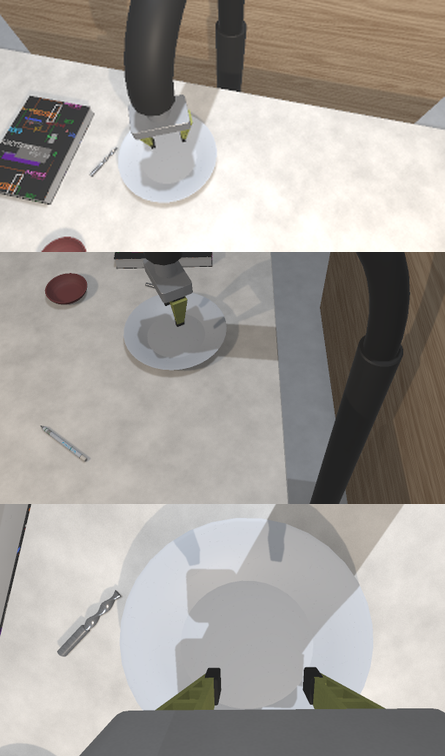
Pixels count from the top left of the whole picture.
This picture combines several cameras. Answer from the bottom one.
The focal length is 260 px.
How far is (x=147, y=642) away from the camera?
0.236 metres

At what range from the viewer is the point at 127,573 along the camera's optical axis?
242mm

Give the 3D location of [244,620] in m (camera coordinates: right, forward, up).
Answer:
(0.021, 0.236, 0.008)

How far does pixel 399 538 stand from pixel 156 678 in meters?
0.246

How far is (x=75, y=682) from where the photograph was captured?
26.8 centimetres

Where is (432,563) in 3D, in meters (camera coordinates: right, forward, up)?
(0.185, 0.214, 0.058)

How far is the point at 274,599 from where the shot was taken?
0.753 ft

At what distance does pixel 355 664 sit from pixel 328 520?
125 millimetres

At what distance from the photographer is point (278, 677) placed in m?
0.243

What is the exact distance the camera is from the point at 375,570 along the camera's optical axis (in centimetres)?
22.0

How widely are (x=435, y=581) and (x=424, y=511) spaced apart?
6.1 centimetres

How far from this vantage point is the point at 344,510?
0.214 metres

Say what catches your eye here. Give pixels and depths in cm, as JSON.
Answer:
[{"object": "plate", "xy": [244, 616], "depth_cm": 23.5}]

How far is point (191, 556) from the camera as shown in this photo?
21.6 cm
